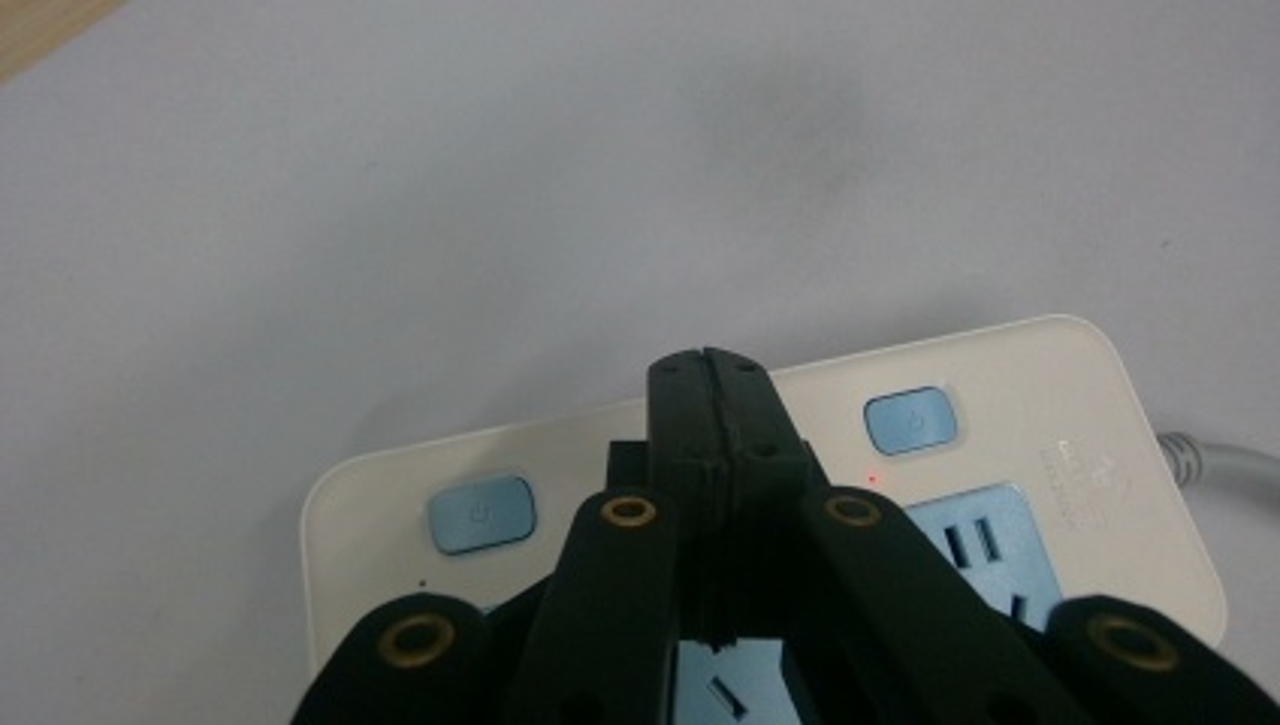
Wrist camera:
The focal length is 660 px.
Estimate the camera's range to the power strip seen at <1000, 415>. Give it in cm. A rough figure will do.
Approximately 13 cm.
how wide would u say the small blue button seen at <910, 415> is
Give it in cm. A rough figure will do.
It's about 1 cm across.
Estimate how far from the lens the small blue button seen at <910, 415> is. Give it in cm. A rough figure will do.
I'd say 13 cm.
